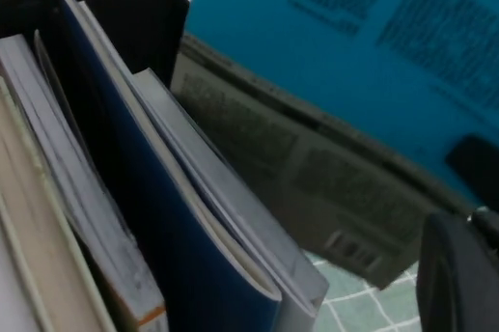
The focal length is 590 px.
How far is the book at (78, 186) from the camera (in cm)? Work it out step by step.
True span ≈ 2.0 cm
Edge pixels: (61, 195), (99, 176)
Span in the image = √((99 − 61)² + (195 − 176)²) = 42 px
Depth = focal length × true span ÷ span in the image = 590 × 2.0 ÷ 42 = 28.1 cm
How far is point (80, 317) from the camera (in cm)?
23.9
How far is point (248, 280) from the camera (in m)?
0.237
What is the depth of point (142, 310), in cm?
24.3
